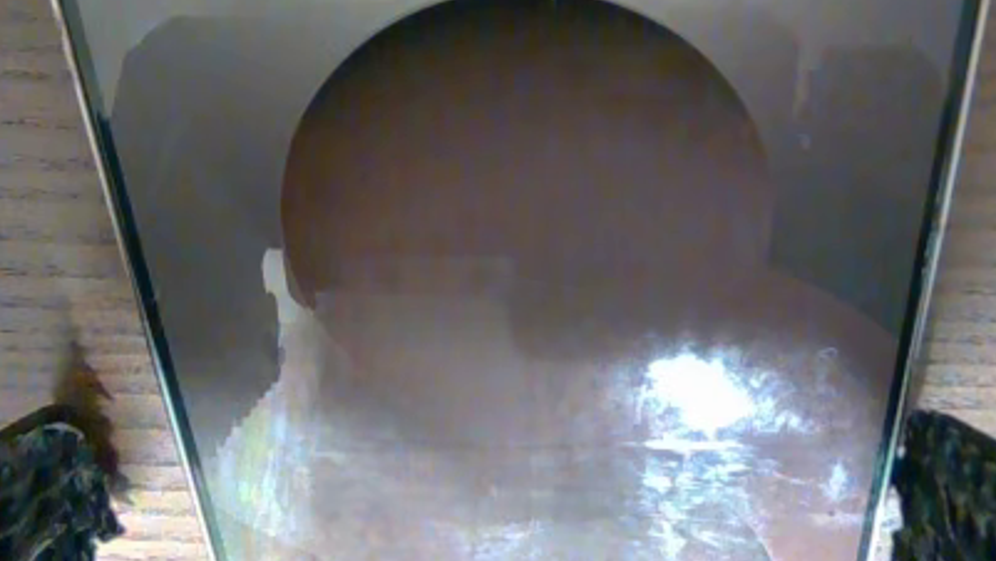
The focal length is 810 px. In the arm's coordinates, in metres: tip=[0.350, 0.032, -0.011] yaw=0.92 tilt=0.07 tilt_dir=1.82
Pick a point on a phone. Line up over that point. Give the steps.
Phone: pixel (515, 170)
Spot straight below the gripper: (512, 455)
Gap right in the picture ≈ 0.000 m
Gap up in the picture ≈ 0.039 m
Picture right, in the arm's axes = (cos(yaw), sin(yaw)) = (cos(0.92), sin(0.92)) = (0.606, 0.796)
Picture up, in the arm's axes = (-sin(yaw), cos(yaw)) = (-0.796, 0.606)
Move = gap right · picture right + gap up · picture up = 0.000 · (0.606, 0.796) + 0.039 · (-0.796, 0.606) = (-0.031, 0.024) m
Goal = tip + move = (0.350, 0.032) + (-0.031, 0.024) = (0.319, 0.056) m
Distance to move = √((-0.031)² + 0.024²) = 0.039 m
Already lined up (within 0.02 m)? 0.039 ≥ 0.02, so no
